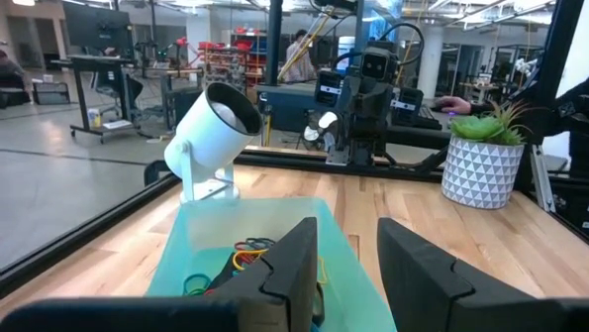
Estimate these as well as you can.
Q1. How far does the camera sit from the dark strip at (32, 266)?
A) 35.3 centimeters B) 60.4 centimeters
A1. A

Q2. By how much, and which way, is the dark strip at (32, 266) off to the side of the gripper?
A) right: 33.0 centimeters B) left: 33.0 centimeters
A2. B

Q3. wrist camera vertical offset from the tool axis to the dark strip at (32, 266)
A) down: 15.9 centimeters B) up: 15.9 centimeters
A3. A

